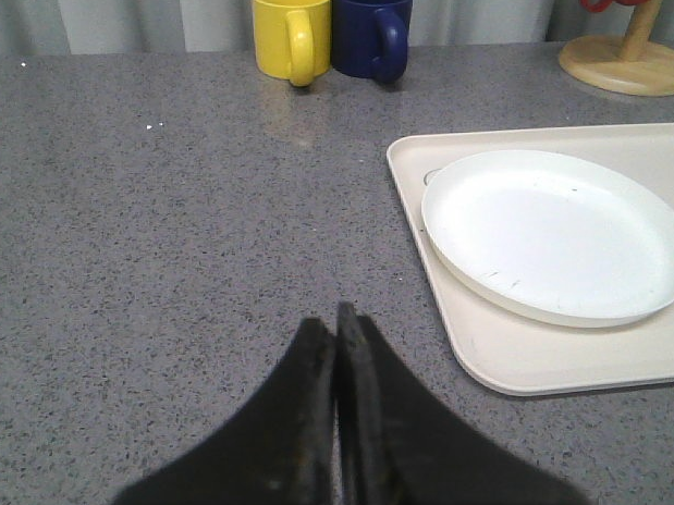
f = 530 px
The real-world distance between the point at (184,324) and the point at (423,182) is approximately 23 cm.
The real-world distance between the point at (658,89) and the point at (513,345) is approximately 41 cm.
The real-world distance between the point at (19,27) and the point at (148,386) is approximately 56 cm.
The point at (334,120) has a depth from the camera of 53 cm.
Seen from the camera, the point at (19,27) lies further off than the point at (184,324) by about 30 cm.
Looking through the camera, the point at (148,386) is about 30 cm away.
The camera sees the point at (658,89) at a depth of 57 cm.
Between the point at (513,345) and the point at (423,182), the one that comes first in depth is the point at (513,345).
